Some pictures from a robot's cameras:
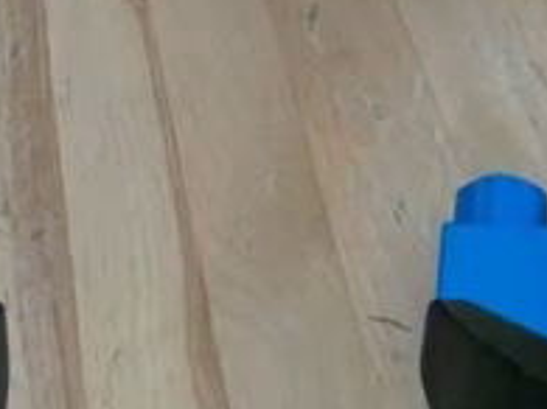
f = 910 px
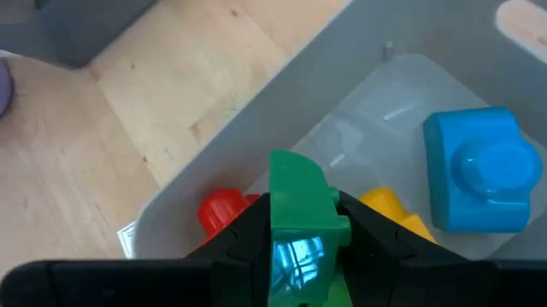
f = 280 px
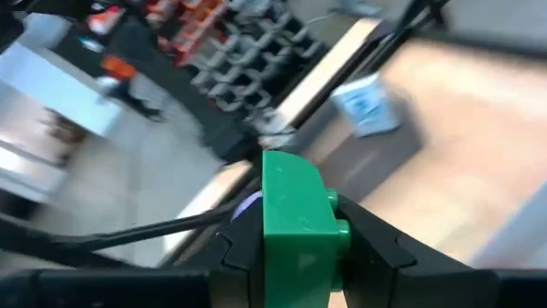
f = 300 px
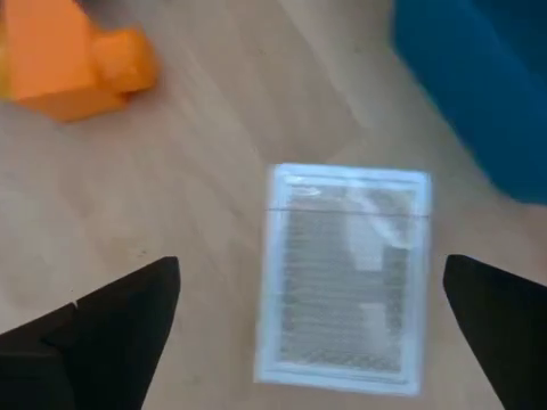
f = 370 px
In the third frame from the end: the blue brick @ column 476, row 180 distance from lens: 11.7 cm.
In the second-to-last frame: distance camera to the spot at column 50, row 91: 438.9 cm.
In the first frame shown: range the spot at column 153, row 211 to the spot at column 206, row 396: 7.4 cm.
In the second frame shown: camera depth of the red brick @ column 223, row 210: 13.5 cm.
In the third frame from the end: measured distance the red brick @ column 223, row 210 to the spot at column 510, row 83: 15.3 cm.
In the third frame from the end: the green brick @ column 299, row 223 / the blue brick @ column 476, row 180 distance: 9.1 cm.
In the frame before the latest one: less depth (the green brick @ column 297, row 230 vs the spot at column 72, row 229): The green brick @ column 297, row 230.
